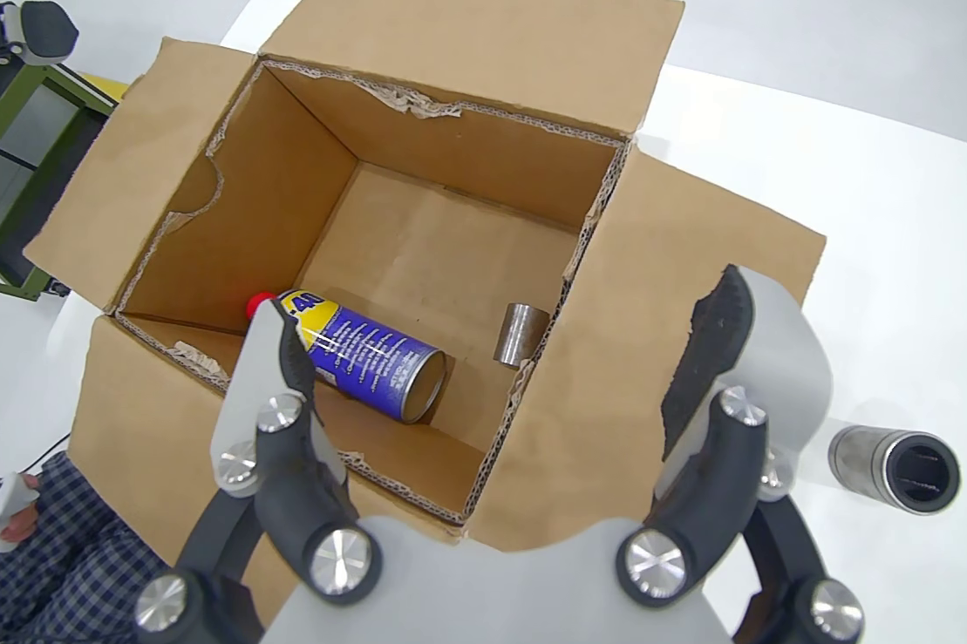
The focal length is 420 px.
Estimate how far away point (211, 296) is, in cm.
35.6
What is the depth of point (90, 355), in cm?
28.4
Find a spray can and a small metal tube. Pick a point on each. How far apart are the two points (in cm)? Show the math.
Spray can: pixel (371, 361), depth ≈ 33.2 cm
Small metal tube: pixel (526, 322), depth ≈ 34.8 cm
Offset across the image ≈ 12.7 cm
Depth offset = 34.8 - 33.2 = 1.6 cm
Distance = √(offset across the image² + depth offset²) = √(12.7² + 1.6²) = 12.8 cm
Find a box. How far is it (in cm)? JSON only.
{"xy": [425, 153], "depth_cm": 37.1}
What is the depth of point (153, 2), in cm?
171.2
